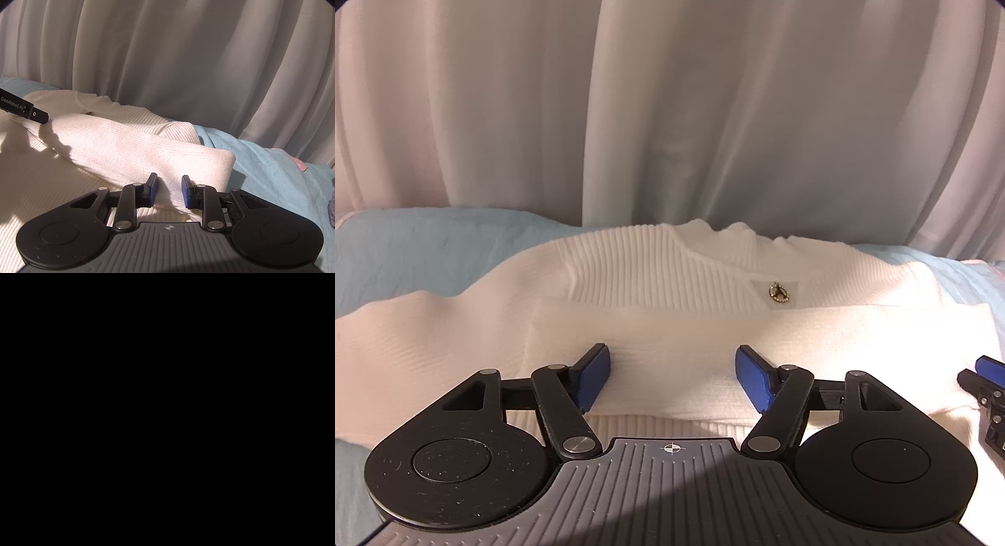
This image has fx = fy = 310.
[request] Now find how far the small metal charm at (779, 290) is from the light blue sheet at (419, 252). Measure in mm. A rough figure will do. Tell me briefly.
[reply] The distance is about 308 mm.
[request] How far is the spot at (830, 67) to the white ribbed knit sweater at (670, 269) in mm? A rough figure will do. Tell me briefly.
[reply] Close to 265 mm.
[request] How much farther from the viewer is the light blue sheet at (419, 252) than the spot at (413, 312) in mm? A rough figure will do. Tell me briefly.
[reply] Just about 63 mm.
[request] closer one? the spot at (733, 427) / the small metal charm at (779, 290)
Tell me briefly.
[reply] The spot at (733, 427) is closer.
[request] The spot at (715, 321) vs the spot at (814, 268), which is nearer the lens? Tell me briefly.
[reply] It's the spot at (715, 321).
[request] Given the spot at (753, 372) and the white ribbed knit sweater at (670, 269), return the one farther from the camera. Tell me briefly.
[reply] The farther one is the white ribbed knit sweater at (670, 269).
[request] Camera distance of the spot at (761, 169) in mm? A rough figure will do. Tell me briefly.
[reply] That's 328 mm.
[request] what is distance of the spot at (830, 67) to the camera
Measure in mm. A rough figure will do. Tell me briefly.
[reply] The camera is 236 mm from the spot at (830, 67).
